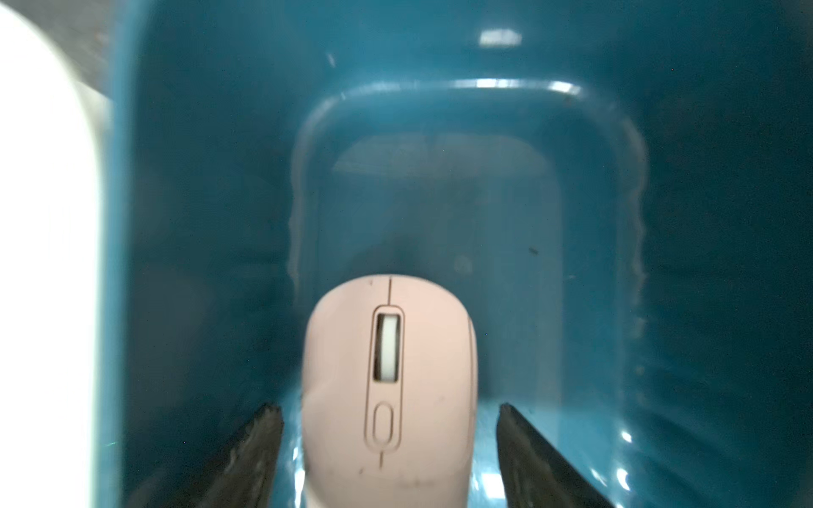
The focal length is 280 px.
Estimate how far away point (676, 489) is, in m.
0.101
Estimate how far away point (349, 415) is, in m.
0.088
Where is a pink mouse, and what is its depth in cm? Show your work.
Pixel: (390, 374)
Edge pixels: (302, 391), (477, 391)
Apparent span = 477 - 302 = 175 px
Real span ≈ 5.8 cm
Depth = focal length × real span / apparent span = 280 × 5.8 / 175 = 9.3 cm
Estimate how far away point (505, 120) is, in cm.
11.4
